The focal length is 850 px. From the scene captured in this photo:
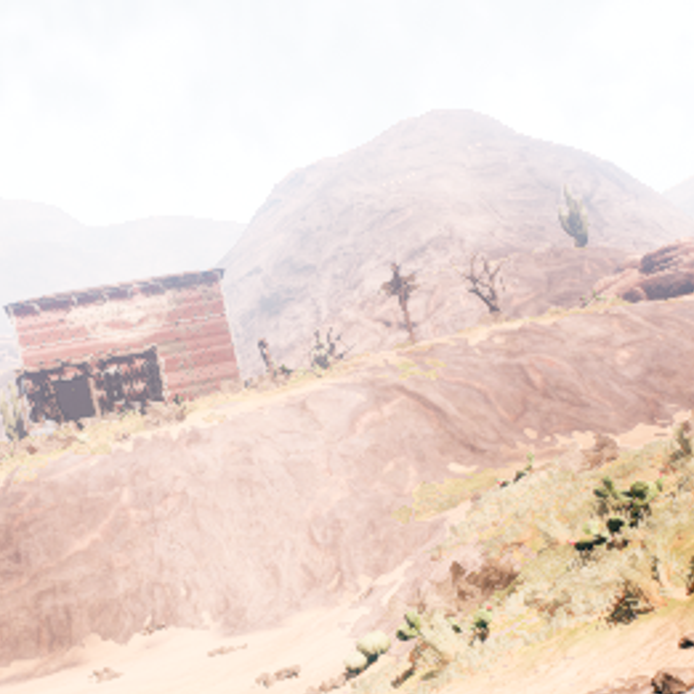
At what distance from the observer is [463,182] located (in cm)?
7467

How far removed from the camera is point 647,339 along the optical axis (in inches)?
1038

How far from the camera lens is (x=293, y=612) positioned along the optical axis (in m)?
17.7

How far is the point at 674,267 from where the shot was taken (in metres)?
40.1

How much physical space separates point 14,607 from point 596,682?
18048 mm

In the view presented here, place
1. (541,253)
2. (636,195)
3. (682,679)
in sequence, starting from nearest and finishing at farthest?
(682,679) < (541,253) < (636,195)

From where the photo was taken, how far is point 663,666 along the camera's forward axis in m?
4.12

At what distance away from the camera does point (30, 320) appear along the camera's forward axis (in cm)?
3825

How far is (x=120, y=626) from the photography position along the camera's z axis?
18246 mm

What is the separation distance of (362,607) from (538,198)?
65259 millimetres

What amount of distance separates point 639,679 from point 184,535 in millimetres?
17277

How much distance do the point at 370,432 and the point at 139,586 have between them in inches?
292

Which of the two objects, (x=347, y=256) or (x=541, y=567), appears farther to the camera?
(x=347, y=256)

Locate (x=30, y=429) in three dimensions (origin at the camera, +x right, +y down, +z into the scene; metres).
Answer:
(-13.46, 3.55, 34.36)

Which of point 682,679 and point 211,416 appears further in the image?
point 211,416

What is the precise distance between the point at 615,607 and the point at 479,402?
18.5 metres

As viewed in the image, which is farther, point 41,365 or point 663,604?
point 41,365

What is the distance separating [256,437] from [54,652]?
25.7 ft

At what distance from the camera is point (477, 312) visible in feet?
170

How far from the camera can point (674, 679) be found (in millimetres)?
3799

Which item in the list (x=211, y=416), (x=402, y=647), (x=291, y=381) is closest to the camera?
(x=402, y=647)

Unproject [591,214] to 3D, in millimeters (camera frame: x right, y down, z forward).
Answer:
(19123, -10162, 74144)

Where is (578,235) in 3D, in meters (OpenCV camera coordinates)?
(13.81, -6.46, 56.38)
